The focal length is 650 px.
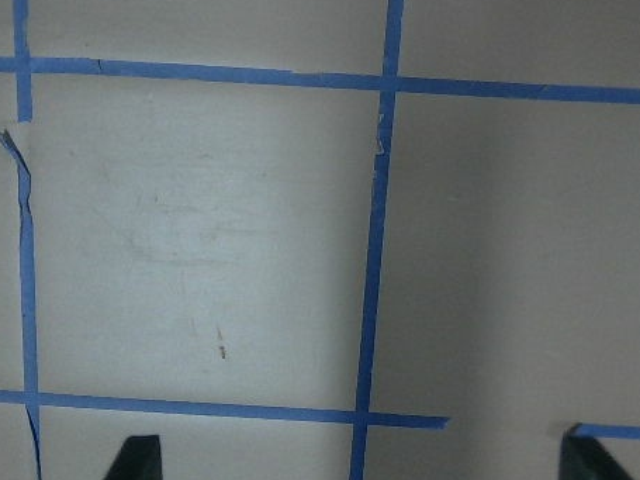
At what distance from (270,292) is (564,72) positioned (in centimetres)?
24.5

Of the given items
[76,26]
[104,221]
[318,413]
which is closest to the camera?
[76,26]

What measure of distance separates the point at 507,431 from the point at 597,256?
143 millimetres

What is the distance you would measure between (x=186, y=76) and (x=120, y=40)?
0.159 ft

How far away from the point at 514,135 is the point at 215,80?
20.1 centimetres

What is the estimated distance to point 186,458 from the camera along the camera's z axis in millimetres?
490

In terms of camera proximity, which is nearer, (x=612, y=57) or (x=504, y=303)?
(x=612, y=57)

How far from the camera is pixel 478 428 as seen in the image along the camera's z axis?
48.5 centimetres

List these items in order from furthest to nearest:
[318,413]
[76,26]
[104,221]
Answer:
1. [318,413]
2. [104,221]
3. [76,26]

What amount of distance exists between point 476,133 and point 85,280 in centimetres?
28.8

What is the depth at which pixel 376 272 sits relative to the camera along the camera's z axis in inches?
17.93

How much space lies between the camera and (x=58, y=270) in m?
0.455

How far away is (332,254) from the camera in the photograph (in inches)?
17.81

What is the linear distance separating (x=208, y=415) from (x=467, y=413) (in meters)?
0.189

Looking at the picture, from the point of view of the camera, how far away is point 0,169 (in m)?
0.437

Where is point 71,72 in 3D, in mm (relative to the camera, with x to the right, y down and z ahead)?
(-164, -110, 422)

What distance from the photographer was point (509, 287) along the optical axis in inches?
18.04

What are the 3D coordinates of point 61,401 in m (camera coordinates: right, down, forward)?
(-0.190, 0.119, 0.480)

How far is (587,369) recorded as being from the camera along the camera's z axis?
47.3 centimetres

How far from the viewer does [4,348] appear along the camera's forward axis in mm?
469

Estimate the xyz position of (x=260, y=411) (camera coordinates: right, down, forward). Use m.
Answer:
(-0.043, 0.126, 0.481)

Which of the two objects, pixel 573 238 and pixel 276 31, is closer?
pixel 276 31

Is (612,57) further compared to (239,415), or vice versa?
(239,415)
